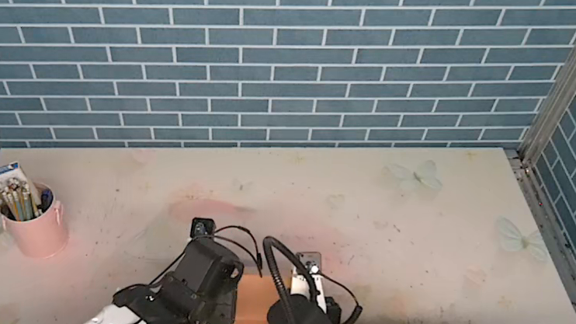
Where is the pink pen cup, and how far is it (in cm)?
(46, 235), 104.2 cm
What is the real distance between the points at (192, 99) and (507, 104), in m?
0.652
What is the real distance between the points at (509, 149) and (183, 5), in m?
0.780
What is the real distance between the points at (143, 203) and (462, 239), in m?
0.629
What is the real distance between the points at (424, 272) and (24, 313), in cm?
71.7
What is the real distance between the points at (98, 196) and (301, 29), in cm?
51.6
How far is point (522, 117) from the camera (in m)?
1.212
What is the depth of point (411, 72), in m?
1.116
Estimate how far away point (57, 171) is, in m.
1.222
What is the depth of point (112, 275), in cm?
104.8
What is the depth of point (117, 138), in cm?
124.6
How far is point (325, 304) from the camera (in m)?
0.801
